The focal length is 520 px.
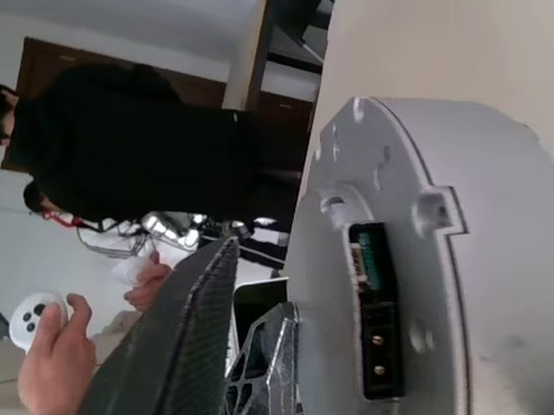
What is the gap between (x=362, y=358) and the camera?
78 millimetres

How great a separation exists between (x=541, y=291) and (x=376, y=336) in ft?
0.080

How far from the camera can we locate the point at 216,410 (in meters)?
0.086

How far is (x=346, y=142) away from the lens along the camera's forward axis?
97mm

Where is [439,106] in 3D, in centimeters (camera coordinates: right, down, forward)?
(2.8, -1.7, 8.5)

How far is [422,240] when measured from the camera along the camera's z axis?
0.071m

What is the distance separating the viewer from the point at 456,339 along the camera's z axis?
0.064 meters

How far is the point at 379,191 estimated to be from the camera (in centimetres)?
8.3

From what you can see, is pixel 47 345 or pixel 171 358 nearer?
pixel 171 358

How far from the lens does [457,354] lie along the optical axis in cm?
6.4

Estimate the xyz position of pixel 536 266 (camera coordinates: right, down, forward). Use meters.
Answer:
(0.035, 0.008, 0.067)

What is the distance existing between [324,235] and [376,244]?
14mm

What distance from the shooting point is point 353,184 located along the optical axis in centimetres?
9.3

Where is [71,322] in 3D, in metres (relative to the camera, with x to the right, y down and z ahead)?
(-0.247, 0.139, 0.660)

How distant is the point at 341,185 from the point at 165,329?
0.131 feet

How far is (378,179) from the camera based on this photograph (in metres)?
0.084

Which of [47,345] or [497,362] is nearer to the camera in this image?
[497,362]

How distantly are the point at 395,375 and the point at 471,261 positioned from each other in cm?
2.2

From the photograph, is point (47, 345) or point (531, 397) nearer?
point (531, 397)
